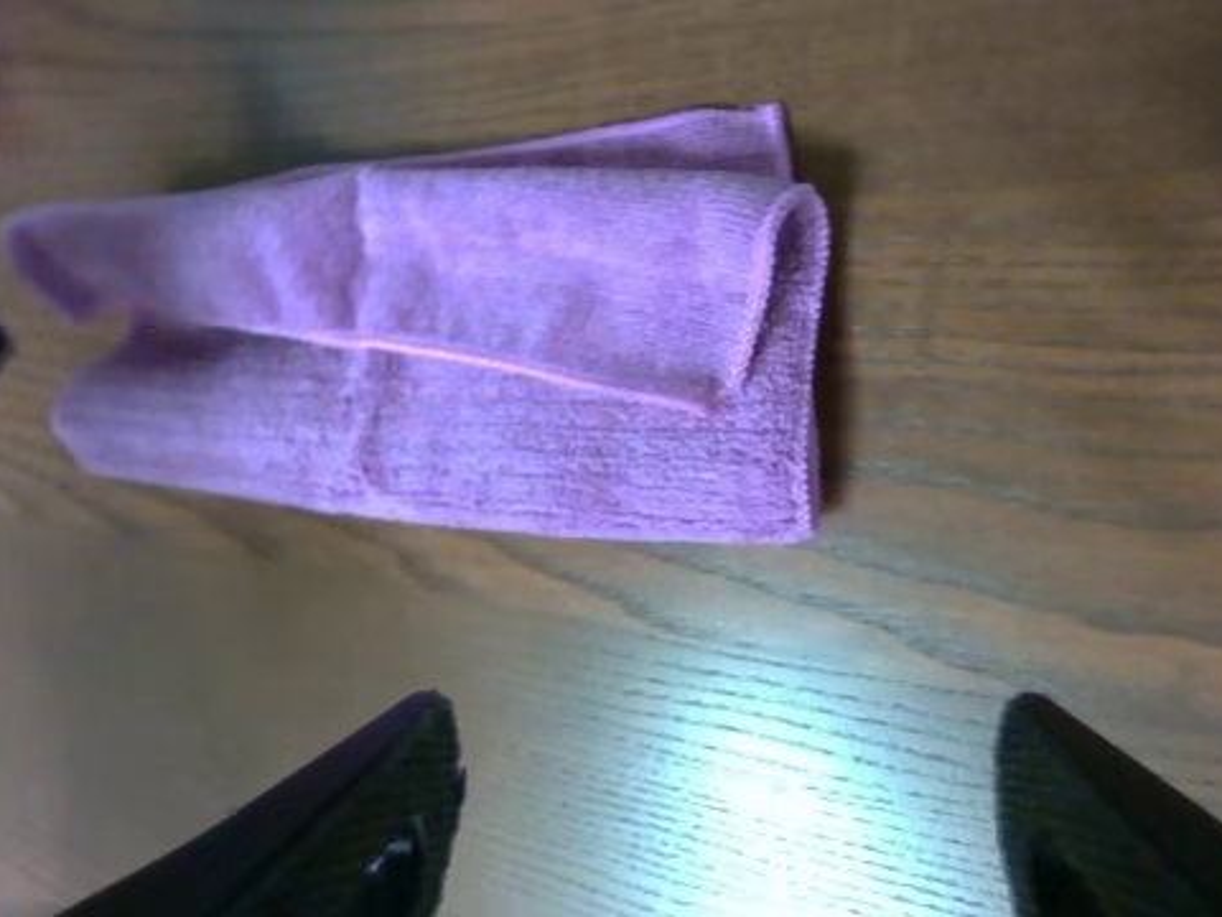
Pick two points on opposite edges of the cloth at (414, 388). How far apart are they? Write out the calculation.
Physical size: about 11.6 cm
Opposite edges: (414, 159), (414, 520)
Size in pixels = 520 - 159 = 361 px
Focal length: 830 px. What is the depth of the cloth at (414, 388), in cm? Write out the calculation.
Depth = focal length * physical size / size in pixels = 830 * 11.6 / 361 = 26.7 cm
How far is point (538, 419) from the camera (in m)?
0.254
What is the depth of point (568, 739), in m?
0.266
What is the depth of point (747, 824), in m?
0.241
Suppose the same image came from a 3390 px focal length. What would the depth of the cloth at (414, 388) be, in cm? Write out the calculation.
Depth = focal length * physical size / size in pixels = 3390 * 11.6 / 361 = 108.9 cm
